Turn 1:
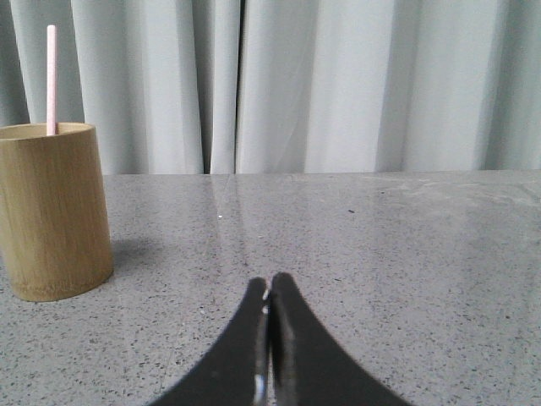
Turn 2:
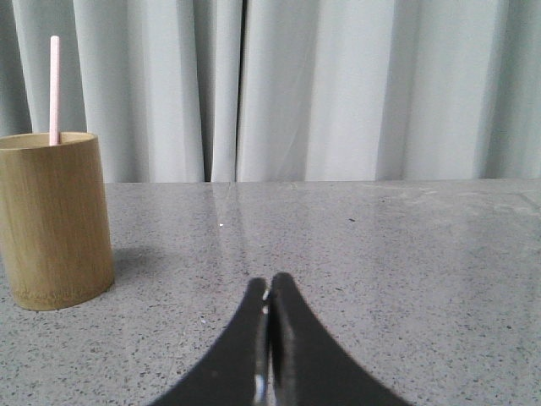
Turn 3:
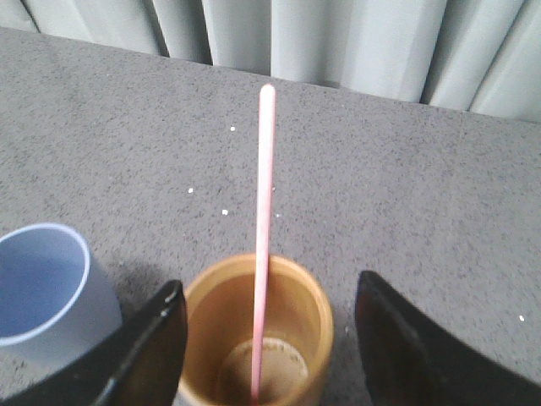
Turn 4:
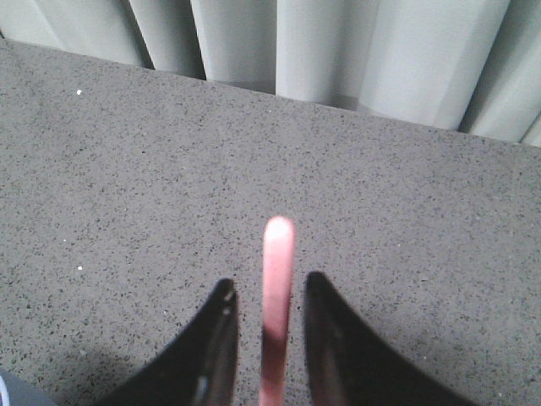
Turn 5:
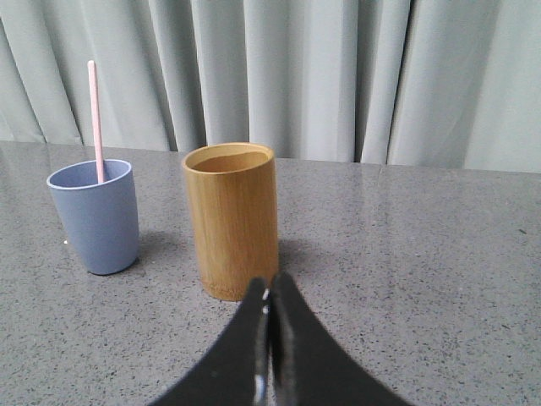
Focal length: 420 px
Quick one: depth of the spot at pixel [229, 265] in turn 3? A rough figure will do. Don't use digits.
twenty-three centimetres
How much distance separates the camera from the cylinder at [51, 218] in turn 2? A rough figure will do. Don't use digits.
thirty-one centimetres
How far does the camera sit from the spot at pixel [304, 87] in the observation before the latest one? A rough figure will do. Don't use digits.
forty-two centimetres
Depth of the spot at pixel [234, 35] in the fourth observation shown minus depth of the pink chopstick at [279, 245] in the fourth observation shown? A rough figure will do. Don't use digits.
thirty-three centimetres
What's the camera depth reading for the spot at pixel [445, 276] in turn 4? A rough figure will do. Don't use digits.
thirty-one centimetres
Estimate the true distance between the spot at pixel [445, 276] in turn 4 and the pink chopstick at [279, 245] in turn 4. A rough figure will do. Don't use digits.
twenty-five centimetres
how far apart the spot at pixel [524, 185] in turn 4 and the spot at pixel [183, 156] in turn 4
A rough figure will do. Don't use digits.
thirty centimetres
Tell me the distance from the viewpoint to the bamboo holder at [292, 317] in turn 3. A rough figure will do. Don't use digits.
twenty-seven centimetres
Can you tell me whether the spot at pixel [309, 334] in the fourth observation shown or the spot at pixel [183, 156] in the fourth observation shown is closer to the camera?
the spot at pixel [309, 334] in the fourth observation shown
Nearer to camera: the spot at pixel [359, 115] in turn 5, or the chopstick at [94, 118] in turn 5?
the chopstick at [94, 118] in turn 5
